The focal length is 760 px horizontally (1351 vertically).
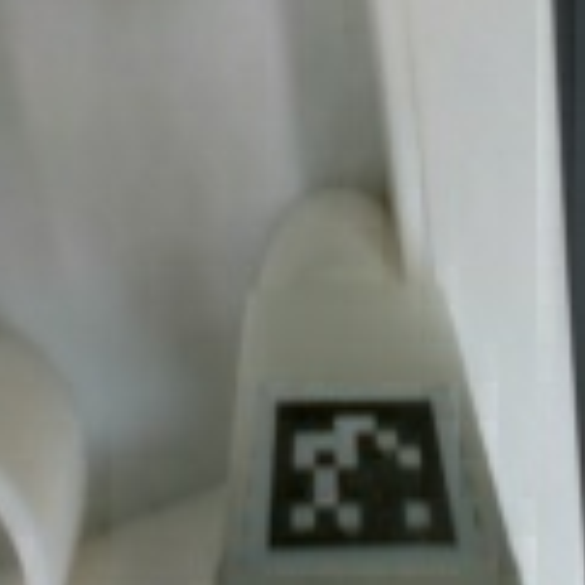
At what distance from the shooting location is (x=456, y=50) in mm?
113

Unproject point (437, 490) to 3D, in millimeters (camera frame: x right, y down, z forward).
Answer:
(15, 12, 80)

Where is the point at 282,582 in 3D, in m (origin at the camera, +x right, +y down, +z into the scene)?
(-0.001, 0.016, 0.073)

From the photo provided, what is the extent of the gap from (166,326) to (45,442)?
26 millimetres

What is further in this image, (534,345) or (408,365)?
(534,345)

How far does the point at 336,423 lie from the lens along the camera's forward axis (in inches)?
3.41

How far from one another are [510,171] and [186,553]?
2.93 inches

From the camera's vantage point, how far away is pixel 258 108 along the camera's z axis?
14.4 centimetres

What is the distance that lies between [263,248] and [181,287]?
0.056 ft

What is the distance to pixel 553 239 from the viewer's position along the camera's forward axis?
0.391ft

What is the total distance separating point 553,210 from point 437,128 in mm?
20

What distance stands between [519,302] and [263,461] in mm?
56

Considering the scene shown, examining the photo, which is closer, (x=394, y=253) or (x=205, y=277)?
(x=394, y=253)

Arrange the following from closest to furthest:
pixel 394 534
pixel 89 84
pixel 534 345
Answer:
pixel 394 534 < pixel 534 345 < pixel 89 84

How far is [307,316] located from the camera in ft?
0.33

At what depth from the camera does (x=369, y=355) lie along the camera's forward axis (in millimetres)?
94

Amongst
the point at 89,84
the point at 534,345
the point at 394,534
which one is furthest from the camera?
the point at 89,84

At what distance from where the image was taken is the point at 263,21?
0.462ft

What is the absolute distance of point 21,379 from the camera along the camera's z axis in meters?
0.15

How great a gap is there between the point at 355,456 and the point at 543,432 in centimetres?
5.5

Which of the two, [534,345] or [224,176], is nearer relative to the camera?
[534,345]

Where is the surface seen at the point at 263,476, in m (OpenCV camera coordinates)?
(-0.003, 0.011, 0.082)

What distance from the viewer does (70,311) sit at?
0.499 feet
